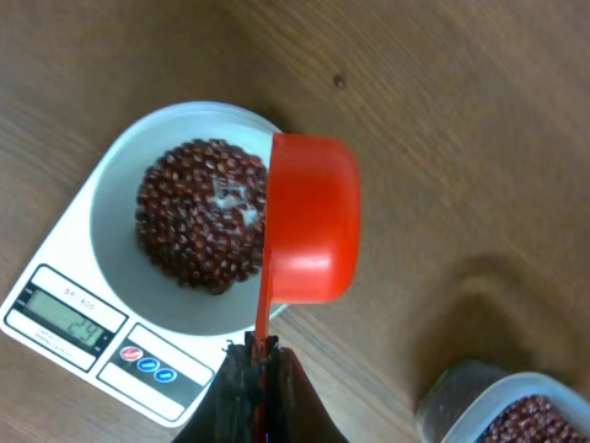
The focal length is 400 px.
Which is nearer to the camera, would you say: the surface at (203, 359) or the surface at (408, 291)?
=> The surface at (203, 359)
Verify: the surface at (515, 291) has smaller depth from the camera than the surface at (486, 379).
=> No
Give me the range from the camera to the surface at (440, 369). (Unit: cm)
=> 34.3 cm
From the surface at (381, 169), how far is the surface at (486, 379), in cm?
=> 17.2 cm
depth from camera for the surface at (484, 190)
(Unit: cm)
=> 32.8 cm
